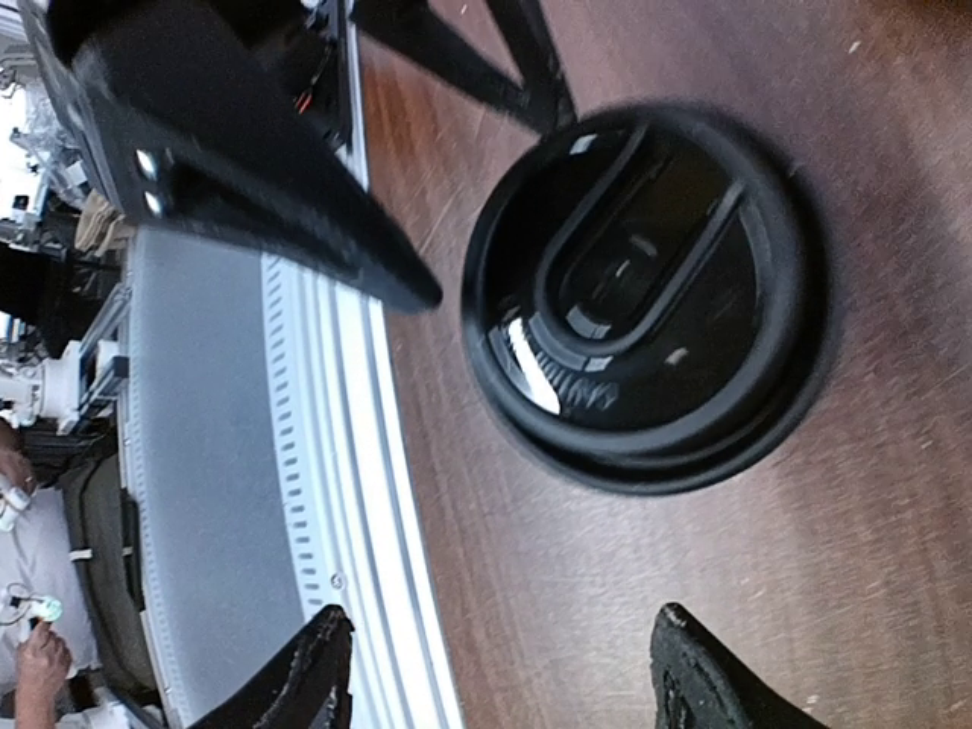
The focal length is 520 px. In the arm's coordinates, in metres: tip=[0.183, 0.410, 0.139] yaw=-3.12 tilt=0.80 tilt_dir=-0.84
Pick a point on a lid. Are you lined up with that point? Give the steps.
Lid: at (640, 281)
Where the gripper would land if lowered straight down: (675, 531)
Offset right in the picture ≈ 0.027 m (measured in the arm's xy plane; from this camera angle, the point appears left of the landing spot)
Offset up in the picture ≈ 0.068 m
Picture right, in the arm's axes = (cos(yaw), sin(yaw)) = (cos(-3.12), sin(-3.12)) = (-1.000, -0.022)
Picture up, in the arm's axes = (-sin(yaw), cos(yaw)) = (0.022, -1.000)
Move = offset right · picture right + offset up · picture up = 0.027 · (-1.000, -0.022) + 0.068 · (0.022, -1.000) = (-0.026, -0.069) m
Target = tip + move = (0.183, 0.410) + (-0.026, -0.069) = (0.157, 0.341) m
Length of the move = √((-0.026)² + (-0.069)²) = 0.074 m
Lined up (within 0.02 m)? 0.074 ≥ 0.02, so no
